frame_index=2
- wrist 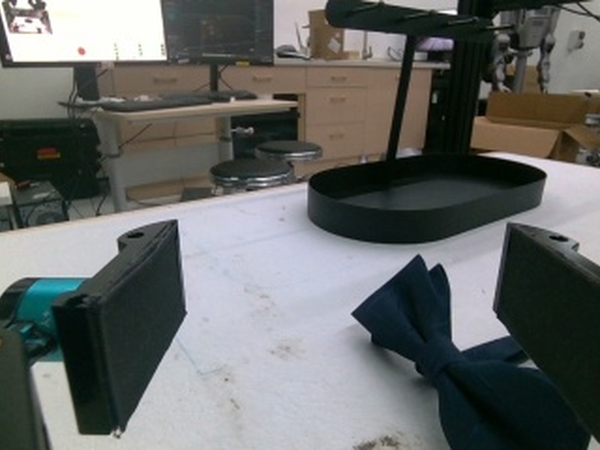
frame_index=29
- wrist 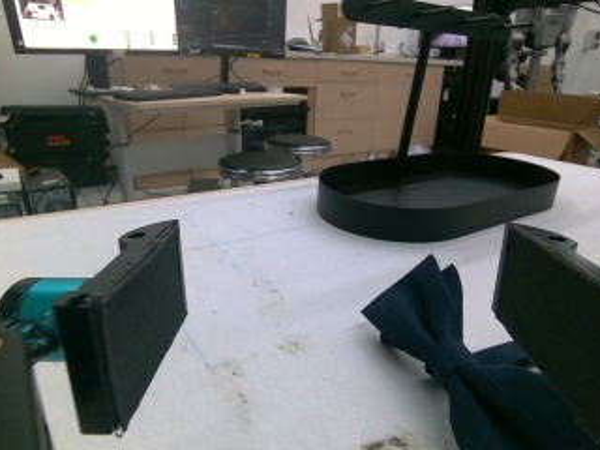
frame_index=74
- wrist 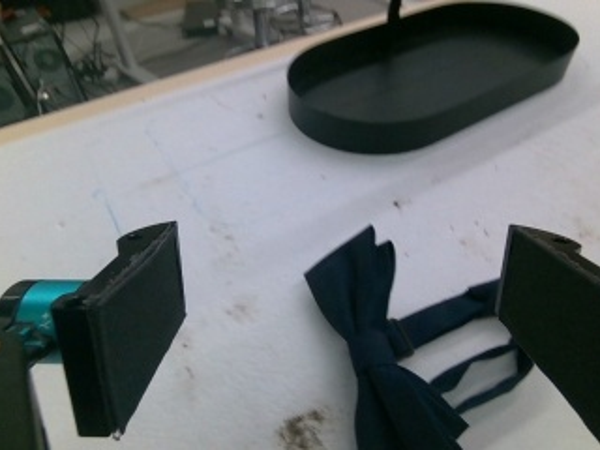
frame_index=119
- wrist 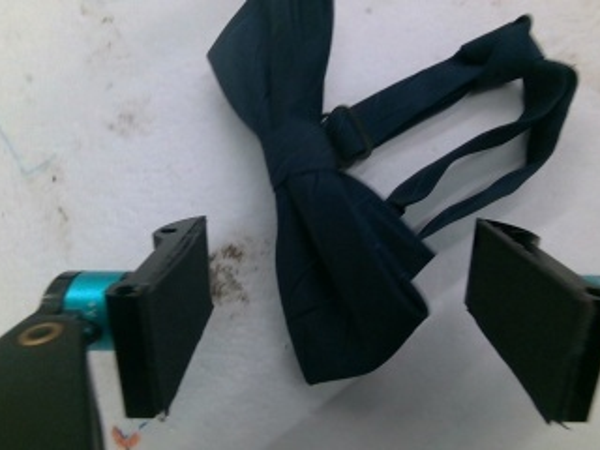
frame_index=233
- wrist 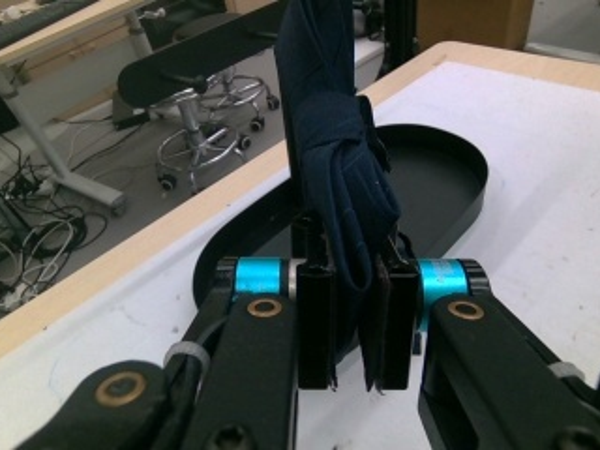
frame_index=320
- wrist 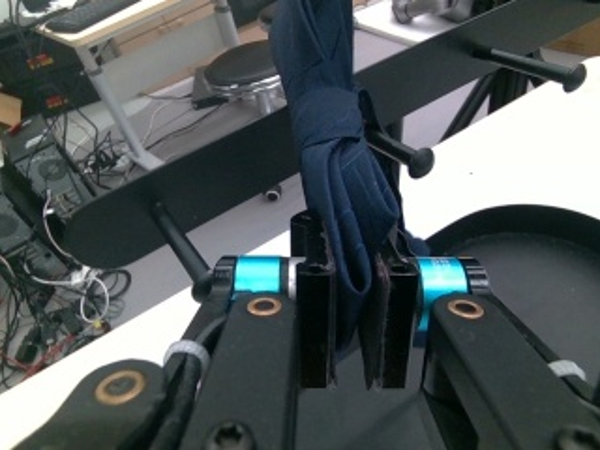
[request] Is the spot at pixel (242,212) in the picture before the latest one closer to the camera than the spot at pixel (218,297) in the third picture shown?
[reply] No.
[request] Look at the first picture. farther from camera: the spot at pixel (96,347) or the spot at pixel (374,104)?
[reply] spot at pixel (374,104)
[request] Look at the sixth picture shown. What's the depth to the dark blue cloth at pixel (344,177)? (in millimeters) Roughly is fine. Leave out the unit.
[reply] 93
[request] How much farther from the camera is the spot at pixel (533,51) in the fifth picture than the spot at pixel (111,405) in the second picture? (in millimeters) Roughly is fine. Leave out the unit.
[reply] 1858
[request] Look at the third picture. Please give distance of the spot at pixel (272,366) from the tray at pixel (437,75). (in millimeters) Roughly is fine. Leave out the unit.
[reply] 327
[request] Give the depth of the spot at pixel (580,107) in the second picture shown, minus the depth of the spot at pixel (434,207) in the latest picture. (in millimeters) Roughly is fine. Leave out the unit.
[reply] 1590
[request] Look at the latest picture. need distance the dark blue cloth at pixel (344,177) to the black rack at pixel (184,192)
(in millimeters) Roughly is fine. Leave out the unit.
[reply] 52
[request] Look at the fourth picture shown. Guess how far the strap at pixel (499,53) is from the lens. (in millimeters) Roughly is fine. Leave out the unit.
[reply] 134
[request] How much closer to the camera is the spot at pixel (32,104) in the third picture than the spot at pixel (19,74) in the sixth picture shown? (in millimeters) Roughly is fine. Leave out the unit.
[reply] 833
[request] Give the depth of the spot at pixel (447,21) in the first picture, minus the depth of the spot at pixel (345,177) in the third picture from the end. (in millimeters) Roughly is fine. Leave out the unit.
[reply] 338
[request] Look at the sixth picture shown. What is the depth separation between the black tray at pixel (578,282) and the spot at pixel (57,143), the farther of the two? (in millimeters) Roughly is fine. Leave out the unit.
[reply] 1053
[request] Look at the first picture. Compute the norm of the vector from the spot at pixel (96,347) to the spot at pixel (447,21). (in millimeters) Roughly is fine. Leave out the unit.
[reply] 474
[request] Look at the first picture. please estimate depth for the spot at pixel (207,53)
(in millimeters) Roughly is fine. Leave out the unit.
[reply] 1793
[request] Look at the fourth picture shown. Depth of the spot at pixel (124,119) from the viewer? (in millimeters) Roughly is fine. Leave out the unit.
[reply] 158
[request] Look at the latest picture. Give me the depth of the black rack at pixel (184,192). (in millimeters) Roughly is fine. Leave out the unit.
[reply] 121
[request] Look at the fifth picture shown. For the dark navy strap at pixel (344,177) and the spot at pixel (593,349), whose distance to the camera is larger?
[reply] spot at pixel (593,349)
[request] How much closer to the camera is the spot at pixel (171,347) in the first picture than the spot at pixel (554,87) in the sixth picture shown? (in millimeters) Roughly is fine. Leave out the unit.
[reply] 254
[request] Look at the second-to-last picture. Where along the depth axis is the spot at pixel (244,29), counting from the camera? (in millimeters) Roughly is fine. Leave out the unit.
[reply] 251
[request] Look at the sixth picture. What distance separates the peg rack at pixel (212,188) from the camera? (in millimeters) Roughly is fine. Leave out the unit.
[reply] 125
